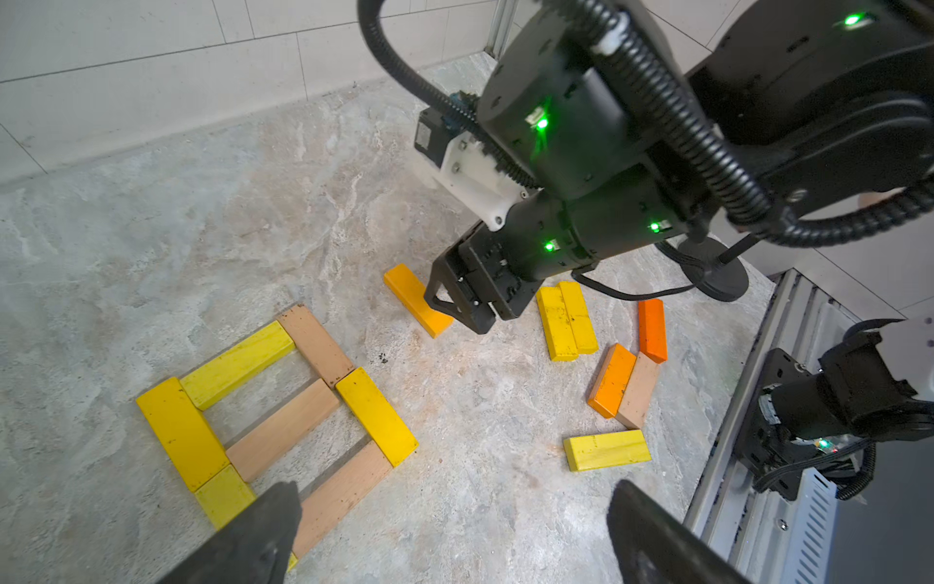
Check the distance from my fingertips to the orange block at pixel (604, 400). Answer: Approximately 12.5 in
How far do the fingertips need to slide left or right to match up with the yellow bar at pixel (186, 436)? Answer: 8.3 in left
You're trying to reach the yellow block at pixel (260, 349). Move left or right? Answer: Left
With 10 in more along my pointing direction, would I still be short of the yellow block at pixel (260, 349)? Answer yes or no. Answer: No
